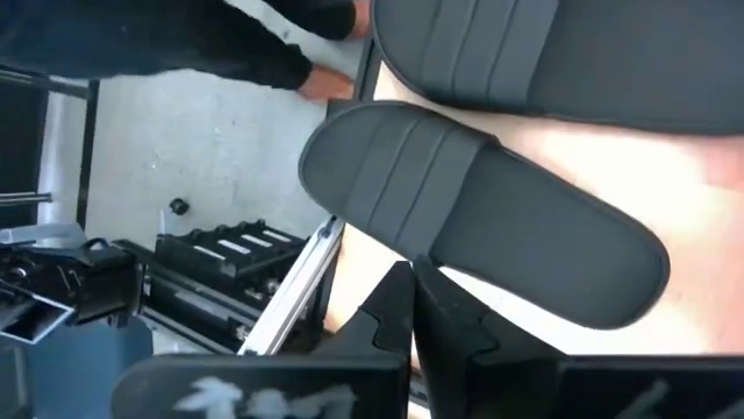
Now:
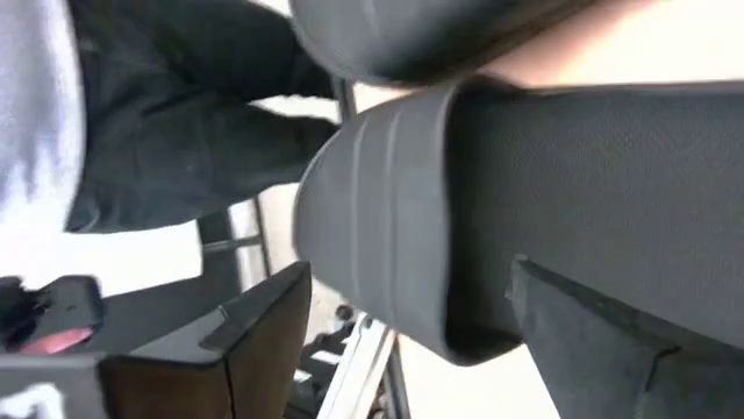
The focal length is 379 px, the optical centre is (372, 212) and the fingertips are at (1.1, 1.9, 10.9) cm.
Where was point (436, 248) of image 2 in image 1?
[443, 214]
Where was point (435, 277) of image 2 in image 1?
[434, 227]
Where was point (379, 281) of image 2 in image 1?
[394, 220]
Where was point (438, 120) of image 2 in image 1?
[474, 152]
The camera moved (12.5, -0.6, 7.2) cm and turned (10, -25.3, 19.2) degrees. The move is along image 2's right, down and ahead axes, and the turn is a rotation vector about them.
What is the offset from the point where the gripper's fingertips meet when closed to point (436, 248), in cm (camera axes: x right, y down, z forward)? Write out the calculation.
In image 1: (443, 214)
Lens distortion: small
Corrected for the turn = (443, 214) rotated by (-10, 25.3, -19.2) degrees = (654, 227)
Parallax in x = 654 − 436 = 218 px
Pixels from centre = 654 − 372 = 282 px
Depth = (focal length × move right − pixels from centre × move ahead) ÷ parallax = (379 × 12.5 − 282 × 7.2) ÷ 218 = (4737.5 − 2030.4) ÷ 218 = 2707.1 ÷ 218 = 12.4 cm
Right of the camera = (x − centre x) × depth ÷ focal length = (436 − 372) × 12.4 ÷ 379 = 2.1 cm
Down from the camera = (y − centre y) × depth ÷ focal length = (248 − 212) × 12.4 ÷ 379 = 1.2 cm
Offset = (right, down, depth) − fingertips = (2.1, 1.2, 12.4) − (1.1, 1.9, 10.9) = (1.0, -0.7, 1.5) cm
Between the fingers? no
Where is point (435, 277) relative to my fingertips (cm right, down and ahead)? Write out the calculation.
In image 1: (434, 227)
Lens distortion: small
Corrected for the turn = (434, 227) rotated by (-10, 25.3, -19.2) degrees = (648, 245)
Parallax in x = 648 − 435 = 213 px
Pixels from centre = 648 − 372 = 276 px
Depth = (focal length × move right − pixels from centre × move ahead) ÷ parallax = (379 × 12.5 − 276 × 7.2) ÷ 213 = (4737.5 − 1987.2) ÷ 213 = 2750.3 ÷ 213 = 12.9 cm
Right of the camera = (x − centre x) × depth ÷ focal length = (435 − 372) × 12.9 ÷ 379 = 2.1 cm
Down from the camera = (y − centre y) × depth ÷ focal length = (277 − 212) × 12.9 ÷ 379 = 2.2 cm
Offset = (right, down, depth) − fingertips = (2.1, 2.2, 12.9) − (1.1, 1.9, 10.9) = (1.0, 0.3, 2.0) cm
Between the fingers? no
